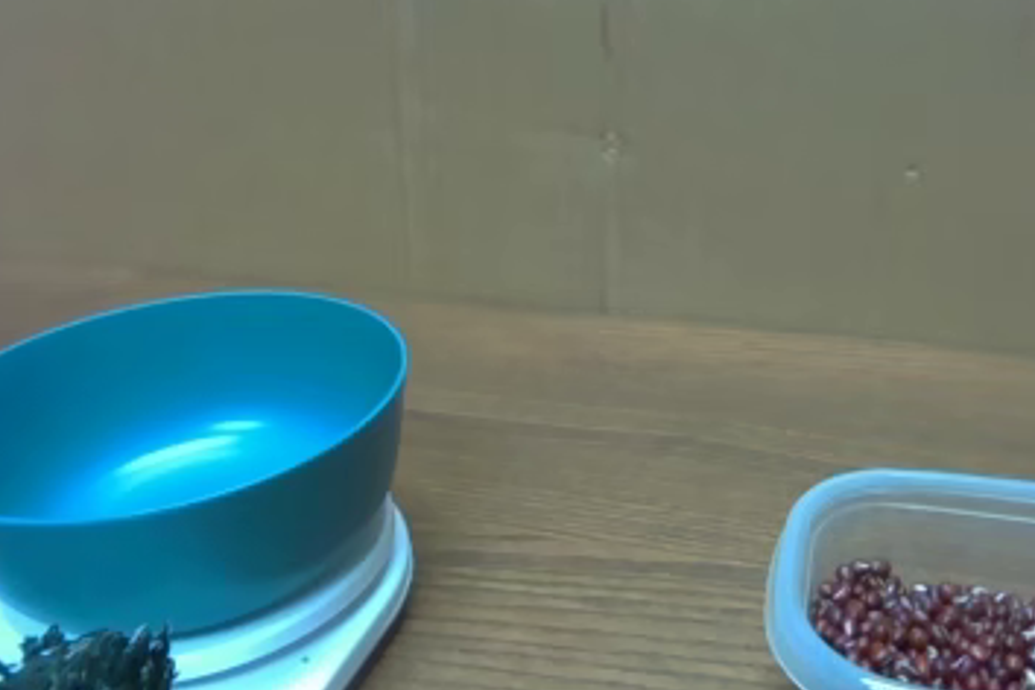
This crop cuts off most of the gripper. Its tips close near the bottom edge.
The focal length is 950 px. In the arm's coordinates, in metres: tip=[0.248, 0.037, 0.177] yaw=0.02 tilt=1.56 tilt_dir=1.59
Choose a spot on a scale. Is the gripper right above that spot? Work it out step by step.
Scale: at (273, 670)
Where the gripper would land: below the image
Error right in the image ≈ -0.122 m
Error up in the image ≈ 0.170 m
Image right, in the arm's axes = (cos(yaw), sin(yaw)) = (cos(0.02), sin(0.02)) = (1.000, 0.020)
Image up, in the arm's axes = (-sin(yaw), cos(yaw)) = (-0.020, 1.000)
Move = error right · image right + error up · image up = -0.122 · (1.000, 0.020) + 0.170 · (-0.020, 1.000) = (-0.125, 0.168) m
Target = tip + move = (0.248, 0.037) + (-0.125, 0.168) = (0.123, 0.205) m
Distance to move = √((-0.125)² + 0.168²) = 0.209 m
Lined up (within 0.02 m)? 0.209 ≥ 0.02, so no
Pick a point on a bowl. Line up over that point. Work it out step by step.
Bowl: at (141, 466)
Where the gripper would land: below the image
Error right in the image ≈ -0.206 m
Error up in the image ≈ 0.263 m
Image right, in the arm's axes = (cos(yaw), sin(yaw)) = (cos(0.02), sin(0.02)) = (1.000, 0.020)
Image up, in the arm's axes = (-sin(yaw), cos(yaw)) = (-0.020, 1.000)
Move = error right · image right + error up · image up = -0.206 · (1.000, 0.020) + 0.263 · (-0.020, 1.000) = (-0.211, 0.259) m
Target = tip + move = (0.248, 0.037) + (-0.211, 0.259) = (0.037, 0.296) m
Distance to move = √((-0.211)² + 0.259²) = 0.334 m
Lined up before moving (within 0.02 m)? 0.334 ≥ 0.02, so no
